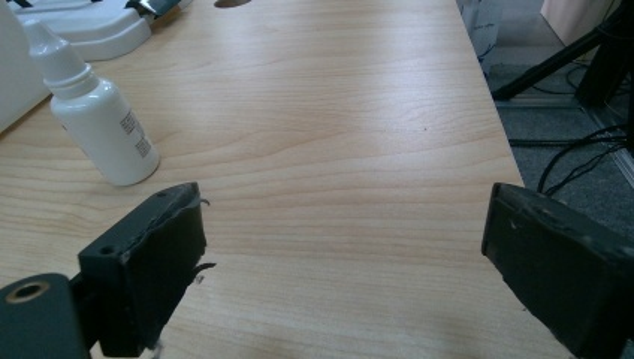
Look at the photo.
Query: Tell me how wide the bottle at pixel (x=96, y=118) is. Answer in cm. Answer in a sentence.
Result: A gripper closing on the bottle at pixel (x=96, y=118) needs an opening of about 2.9 cm.
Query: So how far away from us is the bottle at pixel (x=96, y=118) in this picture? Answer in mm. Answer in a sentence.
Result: The bottle at pixel (x=96, y=118) is at a depth of 152 mm.
